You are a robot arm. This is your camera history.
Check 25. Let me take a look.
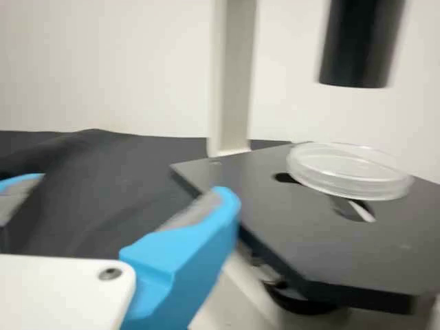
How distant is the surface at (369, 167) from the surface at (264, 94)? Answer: 68.1 centimeters
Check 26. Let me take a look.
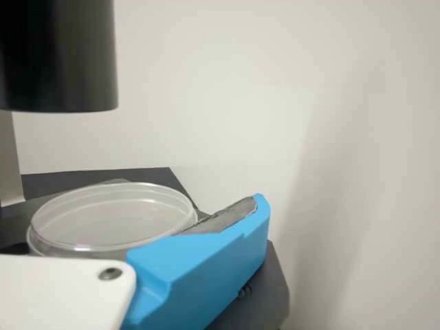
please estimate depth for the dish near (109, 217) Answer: 16.2 centimeters
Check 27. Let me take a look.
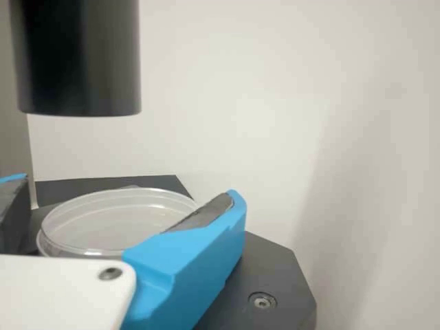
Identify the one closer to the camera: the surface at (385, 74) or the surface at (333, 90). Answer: The surface at (385, 74)
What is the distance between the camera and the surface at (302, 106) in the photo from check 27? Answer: 33.1 centimeters
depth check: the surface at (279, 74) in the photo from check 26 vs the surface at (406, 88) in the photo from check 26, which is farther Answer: The surface at (279, 74) in the photo from check 26
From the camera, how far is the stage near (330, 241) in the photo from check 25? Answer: 15.8 centimeters
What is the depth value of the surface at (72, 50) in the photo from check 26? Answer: 10.4 centimeters
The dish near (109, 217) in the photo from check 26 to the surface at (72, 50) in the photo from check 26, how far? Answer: 8.9 centimeters
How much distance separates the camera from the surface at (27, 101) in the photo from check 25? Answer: 98.4 centimeters
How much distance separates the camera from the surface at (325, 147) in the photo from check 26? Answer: 29.2 centimeters
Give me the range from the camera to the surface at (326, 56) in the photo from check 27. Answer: 29.9 centimeters
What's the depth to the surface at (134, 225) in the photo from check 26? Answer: 15.8 centimeters
